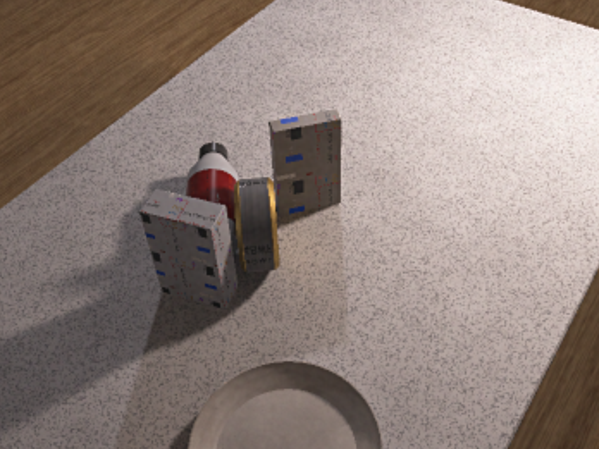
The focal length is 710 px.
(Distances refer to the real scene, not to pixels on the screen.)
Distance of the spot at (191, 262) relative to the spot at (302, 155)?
145 millimetres

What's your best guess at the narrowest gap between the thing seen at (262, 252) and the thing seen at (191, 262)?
5 millimetres

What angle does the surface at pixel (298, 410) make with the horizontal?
0°

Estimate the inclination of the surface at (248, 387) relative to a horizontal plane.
31°

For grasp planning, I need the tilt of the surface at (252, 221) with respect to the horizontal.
37°

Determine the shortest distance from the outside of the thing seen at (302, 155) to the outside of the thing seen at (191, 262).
92 millimetres

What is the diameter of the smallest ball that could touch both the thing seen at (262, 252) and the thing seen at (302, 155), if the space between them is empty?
8 millimetres

